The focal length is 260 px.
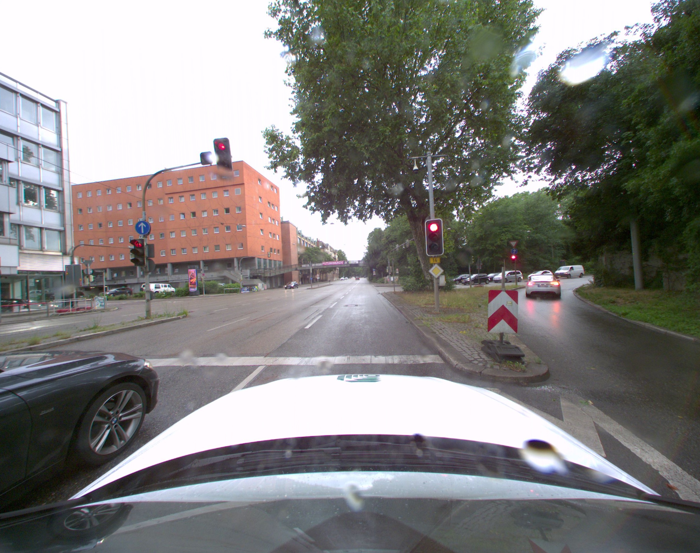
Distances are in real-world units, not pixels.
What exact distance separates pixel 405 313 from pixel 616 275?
18.1m

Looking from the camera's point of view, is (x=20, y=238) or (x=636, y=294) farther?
(x=20, y=238)

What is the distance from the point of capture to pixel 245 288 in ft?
148

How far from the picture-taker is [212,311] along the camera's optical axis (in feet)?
45.2

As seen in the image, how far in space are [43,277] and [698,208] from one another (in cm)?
4096

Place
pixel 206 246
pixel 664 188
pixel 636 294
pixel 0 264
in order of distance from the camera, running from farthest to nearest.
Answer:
pixel 206 246 > pixel 0 264 > pixel 636 294 > pixel 664 188

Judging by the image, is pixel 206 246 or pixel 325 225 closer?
pixel 325 225

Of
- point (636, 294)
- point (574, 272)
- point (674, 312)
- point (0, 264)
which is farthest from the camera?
point (574, 272)

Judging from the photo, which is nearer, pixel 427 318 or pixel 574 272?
pixel 427 318

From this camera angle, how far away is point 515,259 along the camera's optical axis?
58961mm

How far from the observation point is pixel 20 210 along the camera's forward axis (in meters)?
20.8

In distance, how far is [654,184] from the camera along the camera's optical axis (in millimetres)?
6016

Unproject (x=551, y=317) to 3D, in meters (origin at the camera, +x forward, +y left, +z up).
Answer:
(9.45, -7.09, -1.52)

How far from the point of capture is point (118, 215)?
61733 millimetres

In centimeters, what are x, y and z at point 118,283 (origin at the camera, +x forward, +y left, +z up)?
(6111, 5517, -192)

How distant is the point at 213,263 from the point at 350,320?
201ft

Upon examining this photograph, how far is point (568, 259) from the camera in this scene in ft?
203

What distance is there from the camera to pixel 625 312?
9913 mm

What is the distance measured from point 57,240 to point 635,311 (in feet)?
130

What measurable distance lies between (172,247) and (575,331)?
70662 millimetres

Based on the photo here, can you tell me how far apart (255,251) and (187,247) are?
15.1m

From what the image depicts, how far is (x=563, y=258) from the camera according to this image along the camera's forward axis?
62378 mm

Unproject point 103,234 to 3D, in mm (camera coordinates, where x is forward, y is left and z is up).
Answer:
(62380, 59788, 9601)
